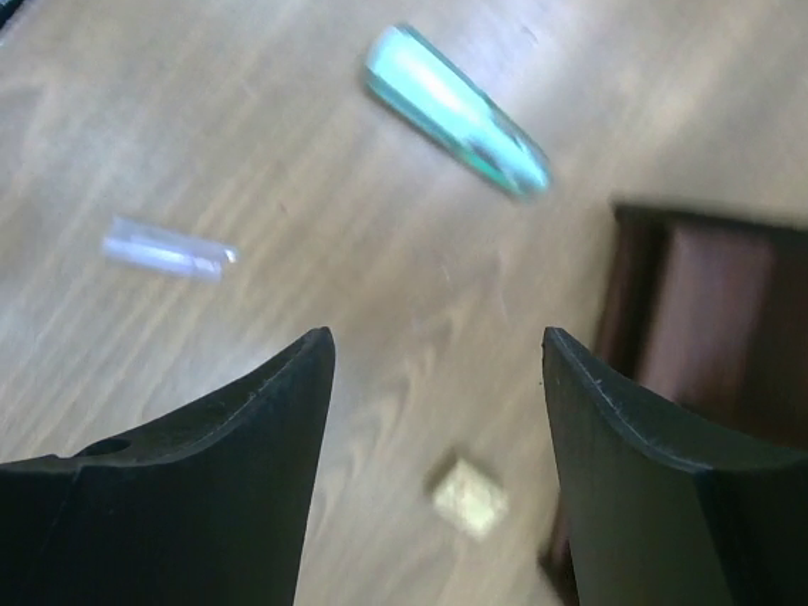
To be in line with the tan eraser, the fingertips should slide 1.1 cm to the right.
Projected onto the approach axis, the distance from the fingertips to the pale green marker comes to 10.0 cm.
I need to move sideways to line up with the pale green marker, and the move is 0.6 cm to the right.
